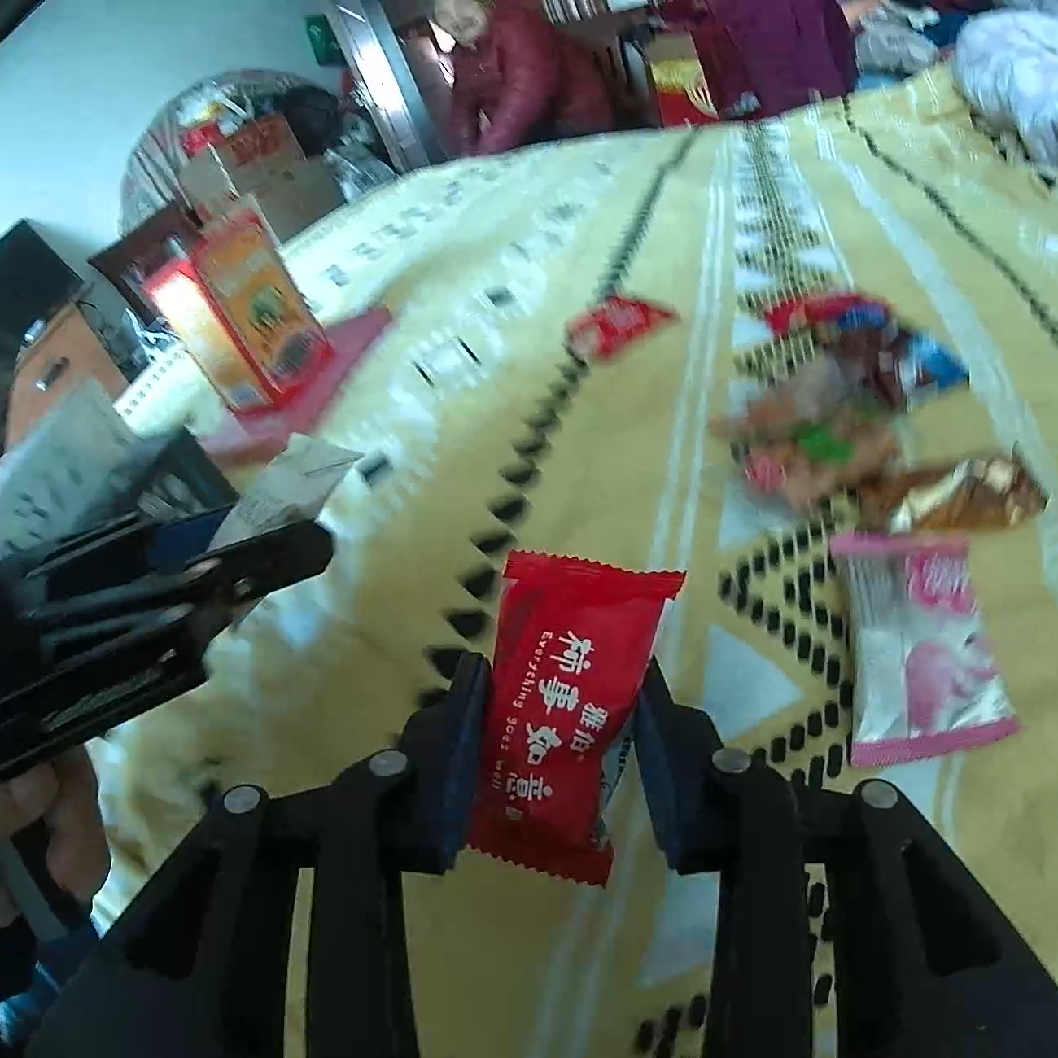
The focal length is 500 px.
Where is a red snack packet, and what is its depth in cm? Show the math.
Pixel: (561, 708)
Opposite edges: (490, 692), (626, 727)
Span in pixels = √((626 - 490)² + (727 - 692)²) = 140 px
Real span ≈ 2.9 cm
Depth = focal length × real span / span in pixels = 500 × 2.9 / 140 = 10.4 cm
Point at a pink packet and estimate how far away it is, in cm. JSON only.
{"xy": [919, 651], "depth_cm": 12.6}
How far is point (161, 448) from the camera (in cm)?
22.4
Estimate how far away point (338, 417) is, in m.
0.316
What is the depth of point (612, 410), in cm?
24.3
